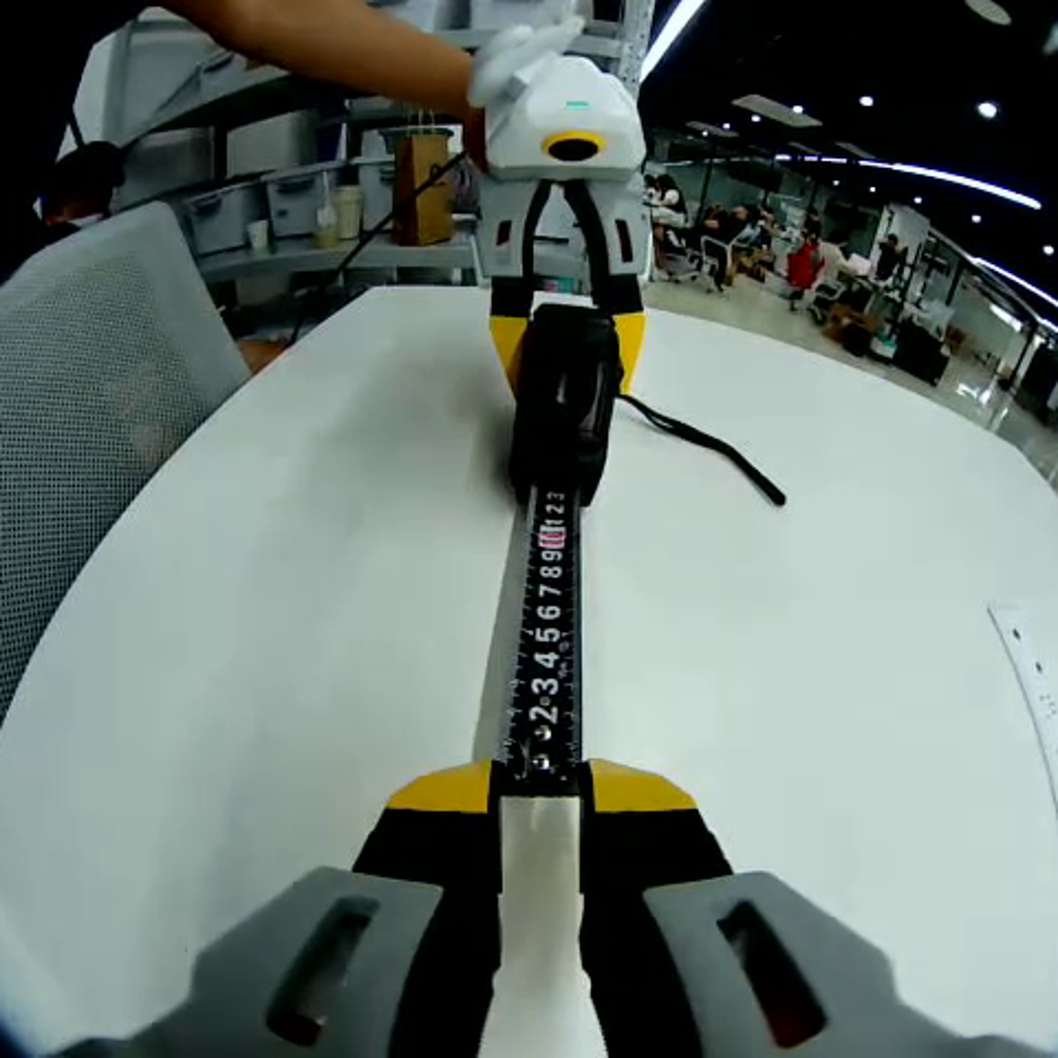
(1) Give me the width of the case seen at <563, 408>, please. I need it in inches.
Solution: About 1.8 inches, judging by the image.
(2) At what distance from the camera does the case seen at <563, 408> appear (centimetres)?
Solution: I'd say 19.9 centimetres.
